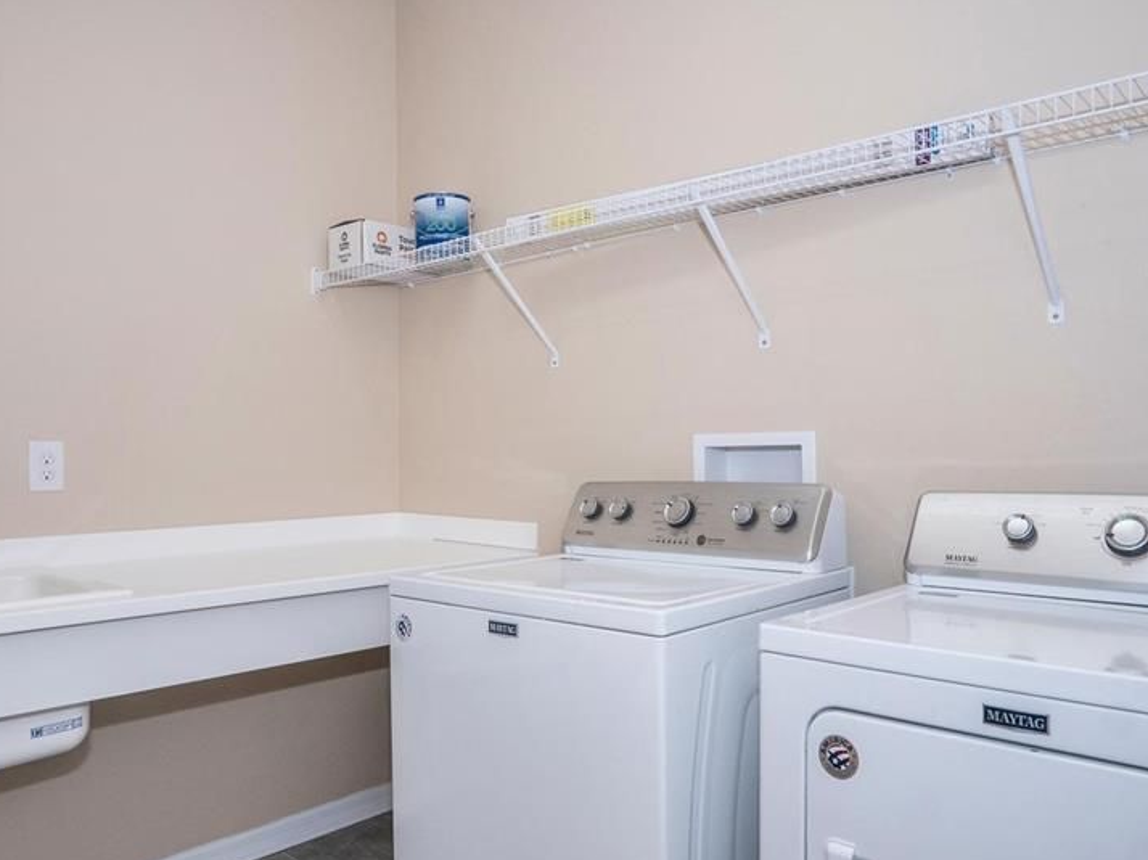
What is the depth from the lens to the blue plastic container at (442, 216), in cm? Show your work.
Edge pixels: (411, 220), (473, 220)
Actual span across the line of sight ≈ 15.9 cm
Span in pixels = 473 - 411 = 62 px
Focal length ≈ 910 px
Depth = focal length · actual span / span in pixels = 910 · 15.9 / 62 = 233.4 cm
